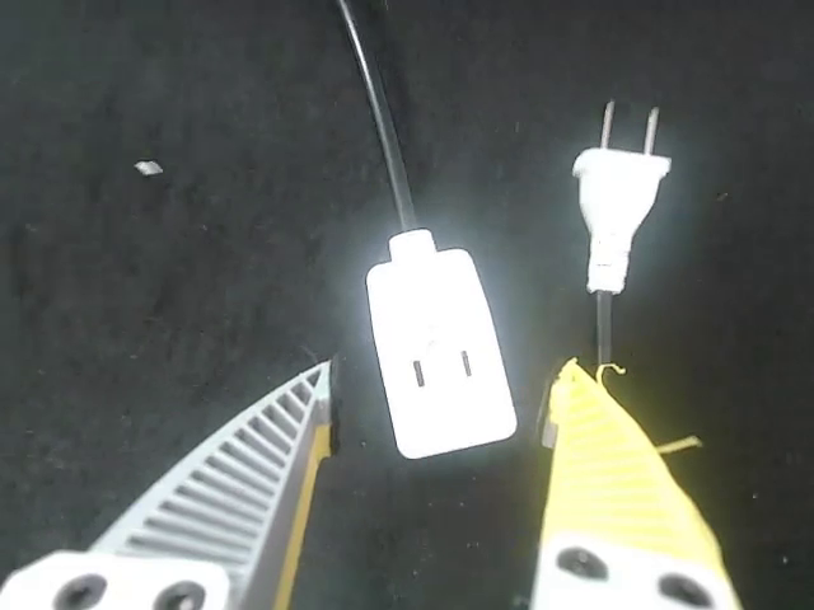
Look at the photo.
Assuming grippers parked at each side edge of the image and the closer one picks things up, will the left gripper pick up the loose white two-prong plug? No
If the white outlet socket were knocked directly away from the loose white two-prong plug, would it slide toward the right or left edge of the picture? Left
